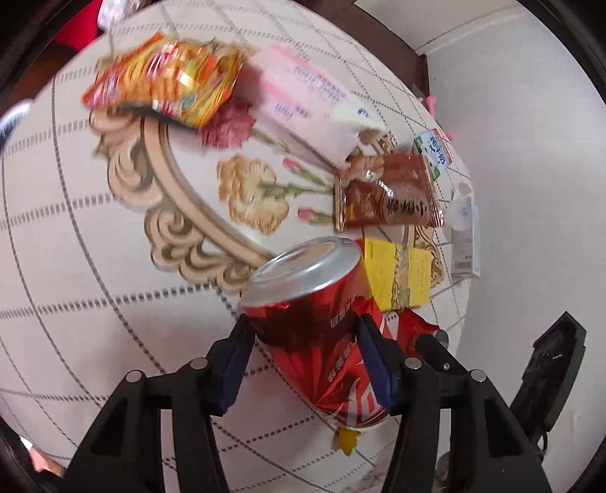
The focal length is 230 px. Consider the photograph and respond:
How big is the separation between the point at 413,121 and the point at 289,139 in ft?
0.760

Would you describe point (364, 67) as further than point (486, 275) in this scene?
No

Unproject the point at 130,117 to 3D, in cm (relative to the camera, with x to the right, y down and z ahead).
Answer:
(-12.3, -9.9, 10.7)

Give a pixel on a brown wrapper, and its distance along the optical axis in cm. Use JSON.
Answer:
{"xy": [390, 193], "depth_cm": 18.3}

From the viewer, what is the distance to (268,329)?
0.105 m

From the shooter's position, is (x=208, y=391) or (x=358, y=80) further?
(x=358, y=80)

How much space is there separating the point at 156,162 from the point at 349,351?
0.543 ft

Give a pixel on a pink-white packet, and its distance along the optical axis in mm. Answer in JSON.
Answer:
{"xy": [303, 99], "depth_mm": 140}

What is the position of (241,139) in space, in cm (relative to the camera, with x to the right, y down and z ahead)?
(-4.6, -8.6, 15.1)

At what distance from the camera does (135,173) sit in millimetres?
113

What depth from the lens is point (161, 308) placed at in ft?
0.392

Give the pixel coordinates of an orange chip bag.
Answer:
(166, 80)

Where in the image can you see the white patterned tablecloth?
(94,273)

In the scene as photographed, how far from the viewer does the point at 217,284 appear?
0.455 ft

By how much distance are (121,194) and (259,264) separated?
10.6 centimetres

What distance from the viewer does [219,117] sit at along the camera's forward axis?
0.465 ft

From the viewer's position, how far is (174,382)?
2.59 inches

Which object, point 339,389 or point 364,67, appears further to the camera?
point 364,67

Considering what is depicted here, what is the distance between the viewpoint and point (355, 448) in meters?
0.188

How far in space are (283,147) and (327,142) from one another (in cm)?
3.6

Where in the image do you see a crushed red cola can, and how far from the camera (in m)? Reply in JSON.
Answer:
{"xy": [322, 322], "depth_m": 0.104}

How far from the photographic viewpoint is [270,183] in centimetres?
16.1
